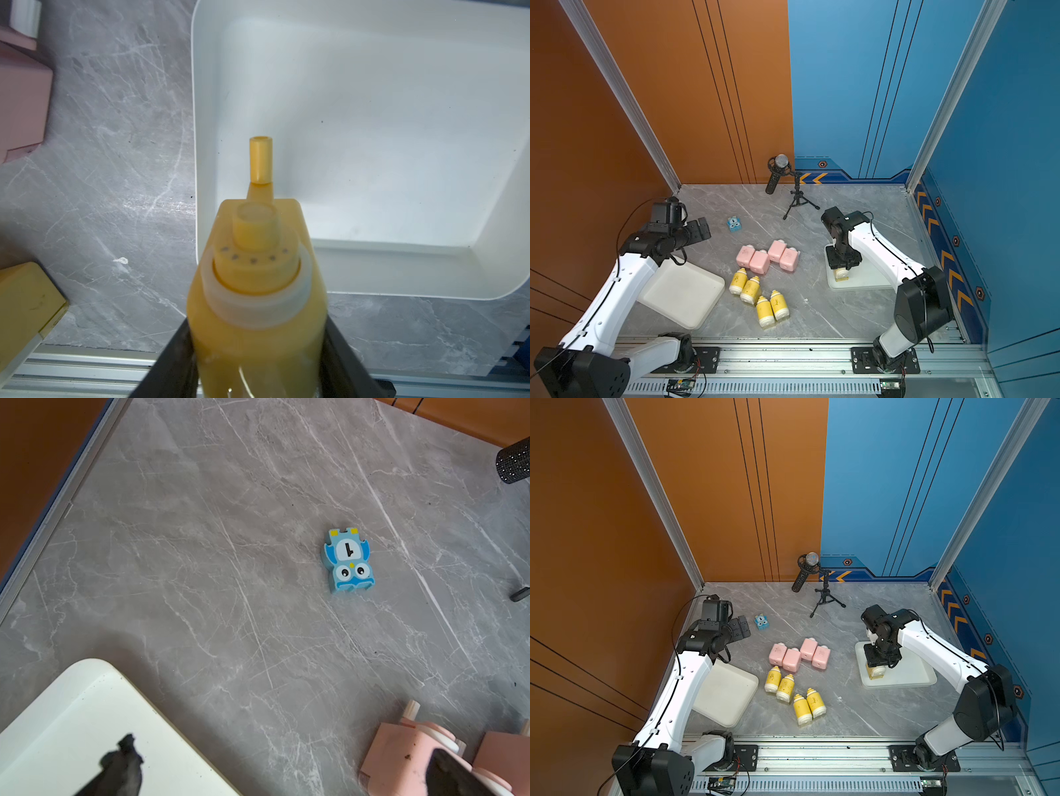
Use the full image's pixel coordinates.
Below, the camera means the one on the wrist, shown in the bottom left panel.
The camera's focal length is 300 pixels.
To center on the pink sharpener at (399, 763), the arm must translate right.
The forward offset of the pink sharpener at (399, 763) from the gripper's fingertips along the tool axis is 9.3 centimetres.
